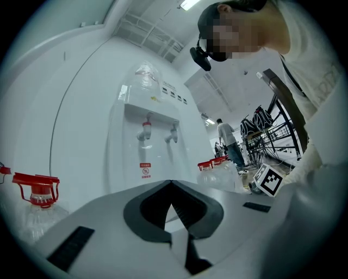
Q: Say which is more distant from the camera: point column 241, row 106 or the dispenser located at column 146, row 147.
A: Point column 241, row 106.
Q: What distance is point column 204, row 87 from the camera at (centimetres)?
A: 322.3 centimetres.
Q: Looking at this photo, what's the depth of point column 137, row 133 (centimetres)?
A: 24.9 centimetres.
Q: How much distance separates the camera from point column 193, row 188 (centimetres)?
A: 7.6 centimetres.
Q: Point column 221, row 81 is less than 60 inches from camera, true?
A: No.
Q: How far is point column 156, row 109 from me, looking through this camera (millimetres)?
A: 303 millimetres.
